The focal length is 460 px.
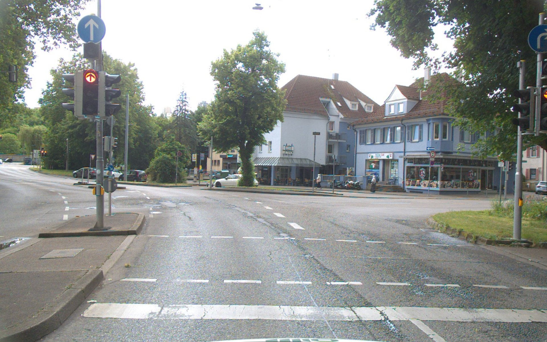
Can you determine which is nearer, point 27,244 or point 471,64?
point 27,244

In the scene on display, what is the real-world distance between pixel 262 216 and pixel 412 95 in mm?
37939

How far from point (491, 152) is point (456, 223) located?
304 centimetres

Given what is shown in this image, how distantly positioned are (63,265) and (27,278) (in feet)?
4.27

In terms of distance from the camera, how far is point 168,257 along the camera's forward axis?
786cm

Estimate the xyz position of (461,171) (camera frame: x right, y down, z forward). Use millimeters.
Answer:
(17732, 356, 44435)

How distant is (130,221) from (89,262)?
4.74 m

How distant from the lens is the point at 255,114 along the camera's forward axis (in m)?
39.7

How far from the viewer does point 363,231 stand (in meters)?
12.2

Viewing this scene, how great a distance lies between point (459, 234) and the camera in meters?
12.1

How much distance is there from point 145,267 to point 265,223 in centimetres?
646

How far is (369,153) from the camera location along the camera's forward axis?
52530 mm

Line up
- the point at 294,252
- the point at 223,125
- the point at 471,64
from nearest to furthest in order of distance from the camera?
the point at 294,252, the point at 471,64, the point at 223,125

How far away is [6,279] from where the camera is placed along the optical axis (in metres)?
5.67

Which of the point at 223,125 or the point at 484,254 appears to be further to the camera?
the point at 223,125

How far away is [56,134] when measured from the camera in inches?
3106

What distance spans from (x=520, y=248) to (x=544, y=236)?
175 cm

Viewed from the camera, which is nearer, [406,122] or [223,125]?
[223,125]

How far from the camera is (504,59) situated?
1443cm

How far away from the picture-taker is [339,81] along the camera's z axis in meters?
66.9

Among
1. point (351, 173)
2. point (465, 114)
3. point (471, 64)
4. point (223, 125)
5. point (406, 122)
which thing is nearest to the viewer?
point (465, 114)

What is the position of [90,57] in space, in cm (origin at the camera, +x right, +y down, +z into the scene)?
(-384, -216, 942)

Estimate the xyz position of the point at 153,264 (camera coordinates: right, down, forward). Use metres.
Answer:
(-1.94, 1.43, 7.15)
